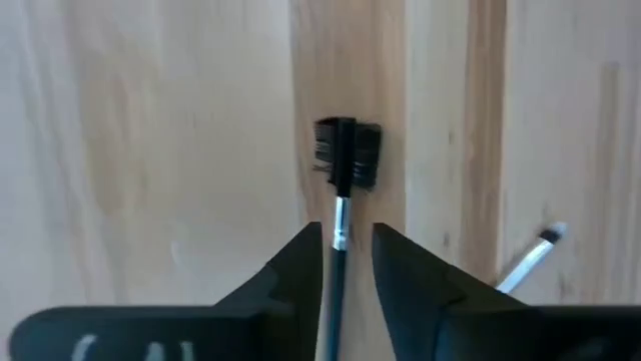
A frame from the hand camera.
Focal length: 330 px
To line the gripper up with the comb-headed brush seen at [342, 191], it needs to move 3 mm left.
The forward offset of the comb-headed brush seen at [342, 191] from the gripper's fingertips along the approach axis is 18 mm.
